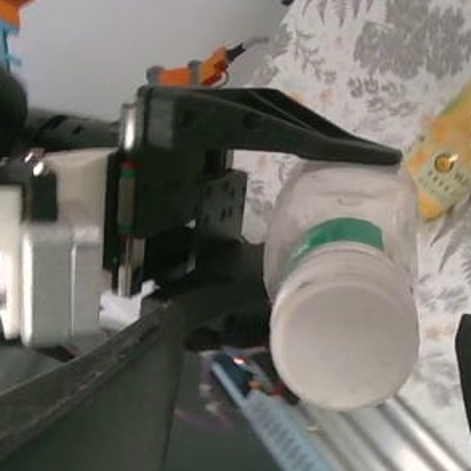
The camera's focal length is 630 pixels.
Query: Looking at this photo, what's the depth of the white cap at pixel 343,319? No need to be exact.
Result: around 17 centimetres
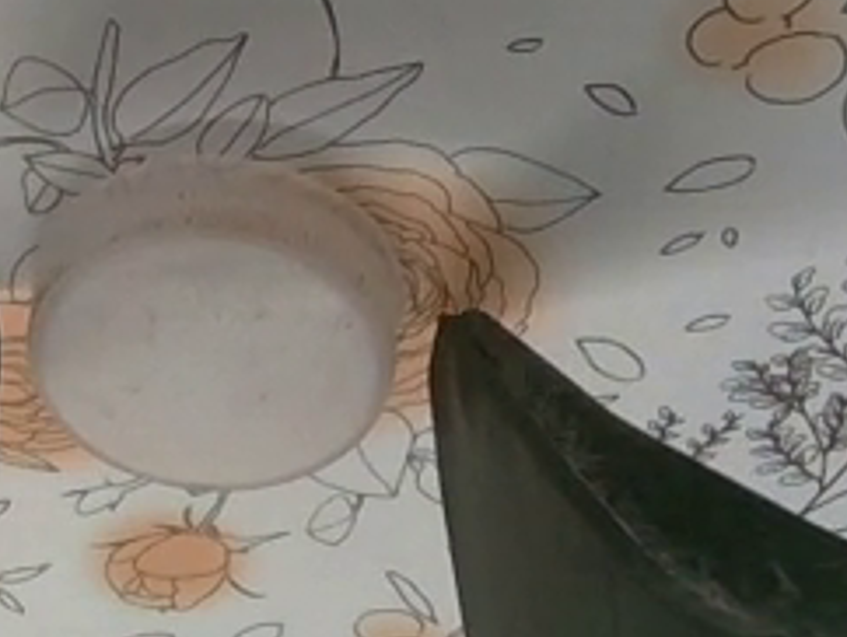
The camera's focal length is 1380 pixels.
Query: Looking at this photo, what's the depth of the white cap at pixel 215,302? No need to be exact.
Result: around 14 centimetres
